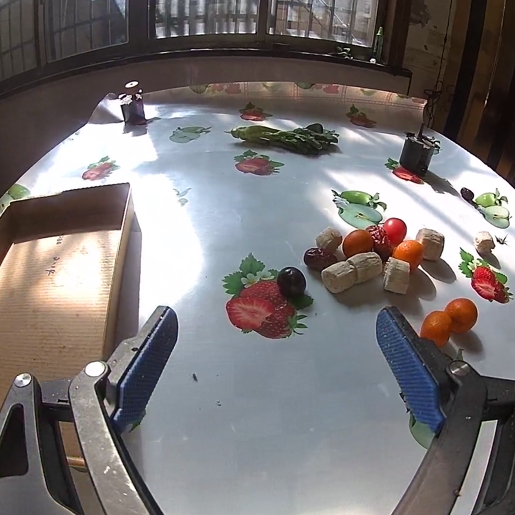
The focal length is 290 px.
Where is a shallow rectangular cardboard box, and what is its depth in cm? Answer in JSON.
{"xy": [42, 289], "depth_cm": 21.6}
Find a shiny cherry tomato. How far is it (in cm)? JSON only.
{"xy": [395, 227], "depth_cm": 30.5}
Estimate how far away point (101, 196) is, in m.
0.303
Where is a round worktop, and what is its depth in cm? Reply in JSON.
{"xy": [279, 405], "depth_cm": 17.4}
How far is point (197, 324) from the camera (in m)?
0.221
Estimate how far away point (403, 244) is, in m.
0.272
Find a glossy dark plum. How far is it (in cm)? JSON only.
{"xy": [291, 282], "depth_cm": 24.3}
